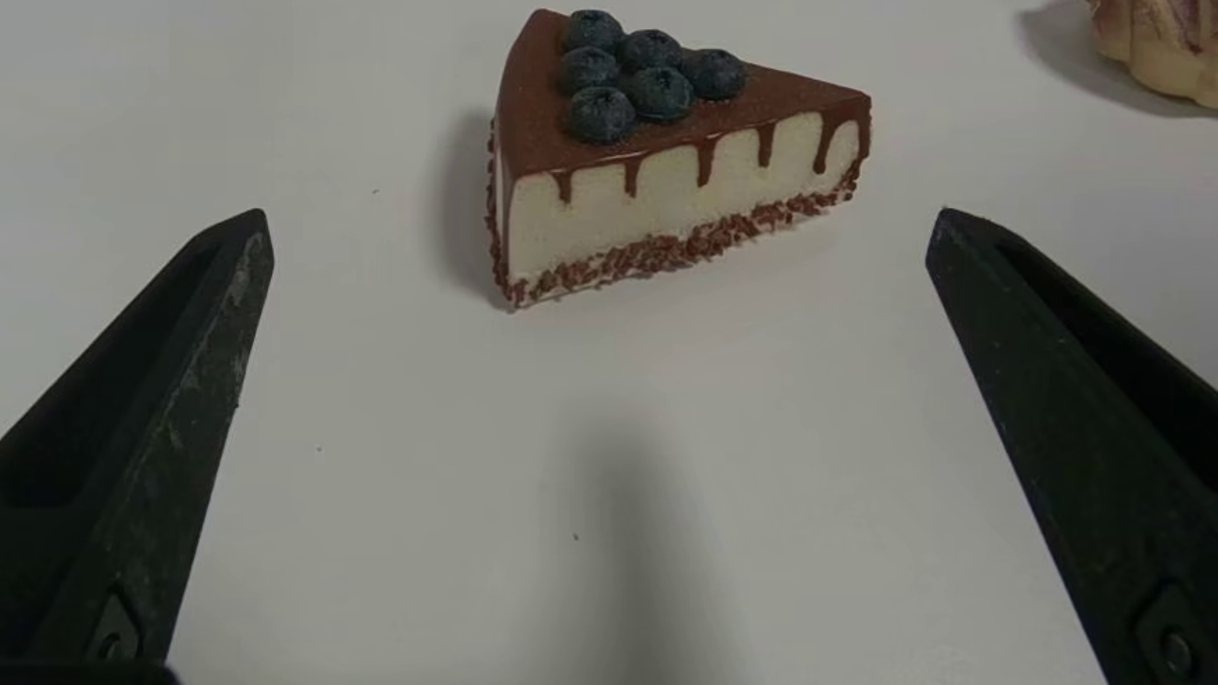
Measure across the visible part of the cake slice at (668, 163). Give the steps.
Actual size ≈ 11.5 cm
Edges: (491, 156), (858, 172)
Apparent size = √((858 − 491)² + (172 − 156)²) = 367 px
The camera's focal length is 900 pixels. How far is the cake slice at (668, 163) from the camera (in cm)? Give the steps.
Depth = focal length × actual size / apparent size = 900 × 11.5 / 367 = 28.2 cm
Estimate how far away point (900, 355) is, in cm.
25.9
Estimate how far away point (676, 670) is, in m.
0.205
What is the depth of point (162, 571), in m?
0.096
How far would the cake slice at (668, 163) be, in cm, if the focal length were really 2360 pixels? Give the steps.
Depth = focal length × actual size / apparent size = 2360 × 11.5 / 367 = 74.0 cm
